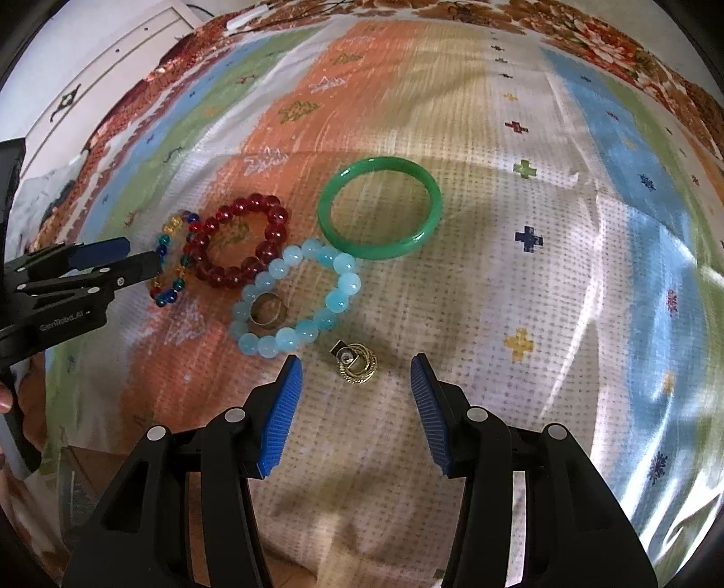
<question>Tell me the distance from the viewpoint to the spot at (326, 74). (in mm) Answer in JSON.</question>
<answer>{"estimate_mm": 234}</answer>
<question>Compute the depth of the spot at (457, 300) in camera coordinates. (in mm) Answer in JSON.</question>
<answer>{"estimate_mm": 127}</answer>
<question>Is the spot at (145, 173) nearer to the camera than the spot at (329, 357), or the other way round? Answer in JSON.</question>
<answer>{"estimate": "spot at (329, 357)"}</answer>
<question>The spot at (315, 342) is how far from the camera, in mm? Answer in JSON.</question>
<answer>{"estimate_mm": 133}</answer>
<question>Please report the distance between the lens and the spot at (339, 333). (in mm) Answer in JSON.</question>
<answer>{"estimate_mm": 133}</answer>
<question>What distance is there between the spot at (339, 333) and the spot at (329, 357), in mm? Answer in JSON.</question>
<answer>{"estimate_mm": 12}</answer>
